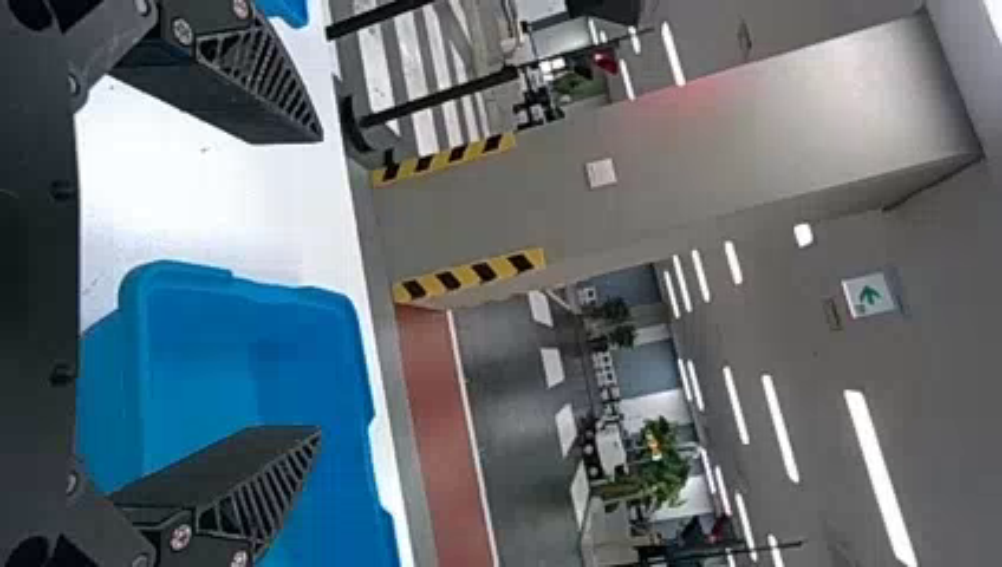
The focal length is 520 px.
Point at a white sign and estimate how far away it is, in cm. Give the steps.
Position in the image: (870, 294)
Endpoints: (848, 300), (891, 290)
Size in pixels = √((891 − 848)² + (300 − 290)²) = 44 px
Real size ≈ 24.9 cm
Distance = focal length × real size / size in pixels = 520 × 24.9 / 44 = 294.3 cm
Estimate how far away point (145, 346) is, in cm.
26.6
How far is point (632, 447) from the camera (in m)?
9.771
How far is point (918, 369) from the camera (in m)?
2.999
